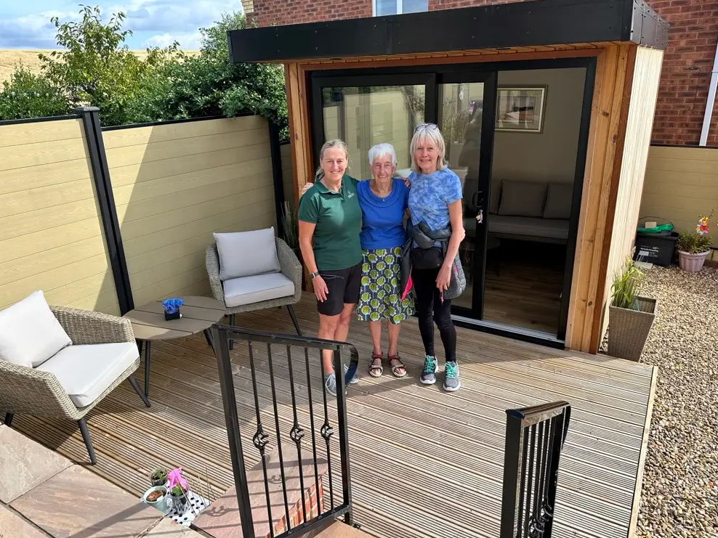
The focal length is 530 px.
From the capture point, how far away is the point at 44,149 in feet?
12.0

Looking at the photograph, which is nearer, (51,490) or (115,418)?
(51,490)

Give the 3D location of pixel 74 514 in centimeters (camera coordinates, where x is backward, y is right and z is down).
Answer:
(-215, -117, 101)

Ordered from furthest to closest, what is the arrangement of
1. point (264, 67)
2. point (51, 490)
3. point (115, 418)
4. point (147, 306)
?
point (264, 67)
point (147, 306)
point (115, 418)
point (51, 490)

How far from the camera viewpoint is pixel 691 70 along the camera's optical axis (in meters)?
6.16

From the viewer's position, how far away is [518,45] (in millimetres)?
3221

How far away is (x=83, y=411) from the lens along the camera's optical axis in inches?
119

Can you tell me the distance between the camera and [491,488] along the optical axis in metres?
2.77

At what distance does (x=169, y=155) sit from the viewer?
4543 mm

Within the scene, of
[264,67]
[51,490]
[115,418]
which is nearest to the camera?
[51,490]

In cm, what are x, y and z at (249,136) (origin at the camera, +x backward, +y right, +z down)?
(-522, -108, -131)

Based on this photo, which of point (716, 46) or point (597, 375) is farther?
point (716, 46)

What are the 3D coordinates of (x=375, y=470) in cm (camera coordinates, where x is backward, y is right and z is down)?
(-292, 9, 112)

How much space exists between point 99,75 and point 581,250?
6.70 m

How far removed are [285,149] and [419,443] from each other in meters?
3.64

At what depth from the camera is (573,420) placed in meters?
3.29

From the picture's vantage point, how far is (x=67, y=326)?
3544mm

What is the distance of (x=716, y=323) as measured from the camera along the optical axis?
484 centimetres

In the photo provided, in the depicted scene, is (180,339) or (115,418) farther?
(180,339)

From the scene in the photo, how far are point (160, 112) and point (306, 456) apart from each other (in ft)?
13.8

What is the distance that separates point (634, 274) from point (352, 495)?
2970mm

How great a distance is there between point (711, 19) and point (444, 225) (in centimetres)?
492

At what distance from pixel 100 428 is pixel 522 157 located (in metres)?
5.70
